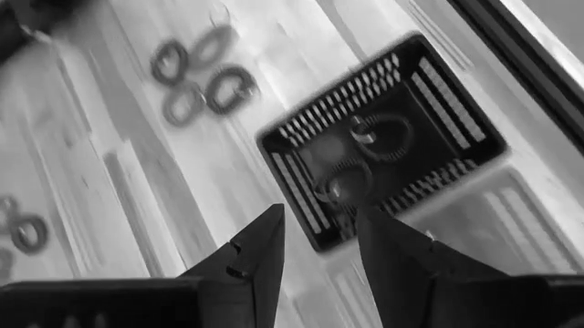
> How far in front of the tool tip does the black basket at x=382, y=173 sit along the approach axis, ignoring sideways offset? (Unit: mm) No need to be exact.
Close to 153 mm.
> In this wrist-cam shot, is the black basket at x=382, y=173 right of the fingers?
Yep.
